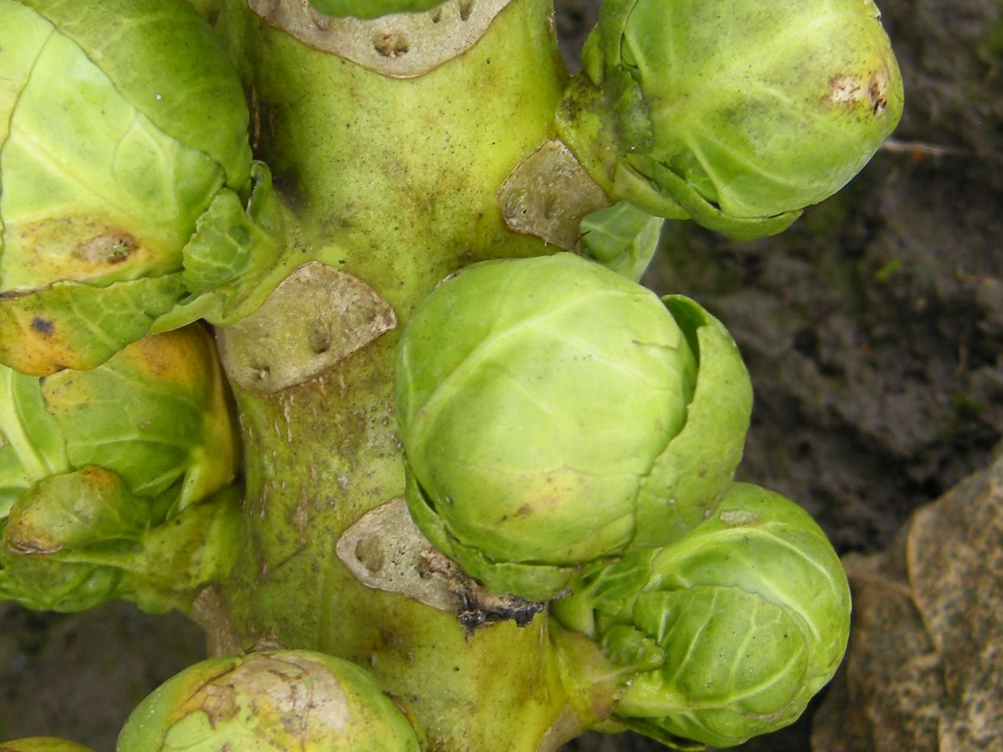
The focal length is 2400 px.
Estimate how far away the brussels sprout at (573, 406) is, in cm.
26.6
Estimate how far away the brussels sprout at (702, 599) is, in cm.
31.3
